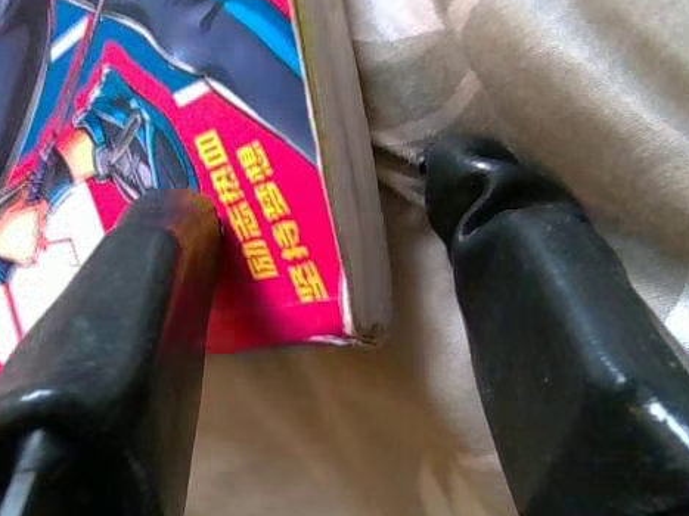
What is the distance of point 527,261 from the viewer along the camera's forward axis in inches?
2.99

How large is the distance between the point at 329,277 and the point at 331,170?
0.02m

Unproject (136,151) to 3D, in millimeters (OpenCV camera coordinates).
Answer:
(-41, -21, 114)

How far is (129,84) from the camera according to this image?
0.11 m

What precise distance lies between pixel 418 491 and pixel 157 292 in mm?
79

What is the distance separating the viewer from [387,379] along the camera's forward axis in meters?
0.10

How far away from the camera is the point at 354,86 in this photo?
94 millimetres

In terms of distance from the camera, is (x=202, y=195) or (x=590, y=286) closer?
(x=590, y=286)

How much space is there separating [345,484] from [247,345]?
0.136 ft

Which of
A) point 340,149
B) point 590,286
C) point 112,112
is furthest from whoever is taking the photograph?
point 112,112

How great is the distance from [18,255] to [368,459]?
10.0 cm

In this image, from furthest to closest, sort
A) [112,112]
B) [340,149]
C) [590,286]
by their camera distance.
1. [112,112]
2. [340,149]
3. [590,286]

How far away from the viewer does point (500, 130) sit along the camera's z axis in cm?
8.8

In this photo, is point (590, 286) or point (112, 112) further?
point (112, 112)

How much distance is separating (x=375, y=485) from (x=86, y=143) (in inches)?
3.71

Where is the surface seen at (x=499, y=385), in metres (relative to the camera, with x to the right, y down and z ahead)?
(0.022, 0.018, 0.084)

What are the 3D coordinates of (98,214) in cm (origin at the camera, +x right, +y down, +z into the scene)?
(-5.3, -0.9, 12.4)

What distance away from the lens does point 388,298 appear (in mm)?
95

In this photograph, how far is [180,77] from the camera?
10.6 cm

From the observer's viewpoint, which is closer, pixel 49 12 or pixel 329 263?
pixel 329 263

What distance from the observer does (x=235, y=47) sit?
0.10m

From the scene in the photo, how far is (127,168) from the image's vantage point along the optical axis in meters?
0.12

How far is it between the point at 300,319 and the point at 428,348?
22 mm
